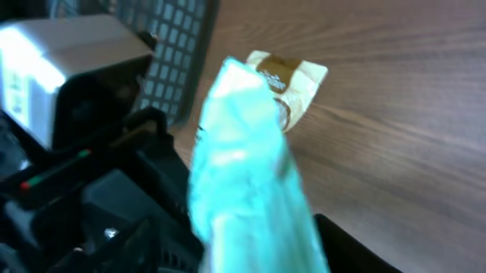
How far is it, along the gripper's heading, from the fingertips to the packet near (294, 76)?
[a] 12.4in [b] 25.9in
a
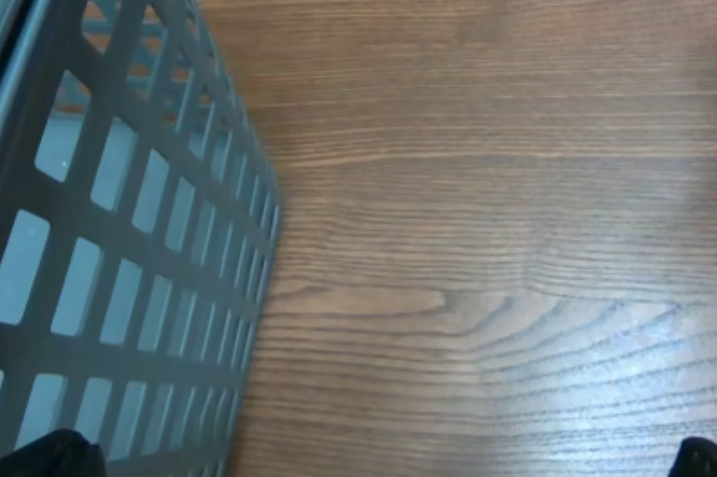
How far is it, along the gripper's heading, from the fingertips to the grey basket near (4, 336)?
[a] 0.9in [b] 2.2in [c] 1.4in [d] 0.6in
c
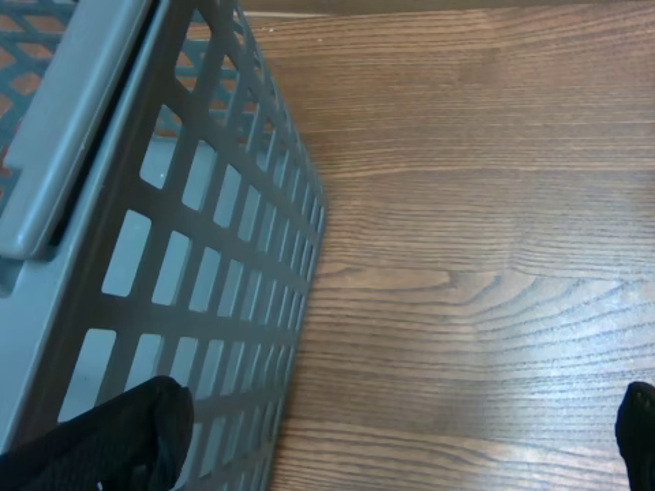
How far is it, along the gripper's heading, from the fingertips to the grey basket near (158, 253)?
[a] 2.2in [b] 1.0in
a
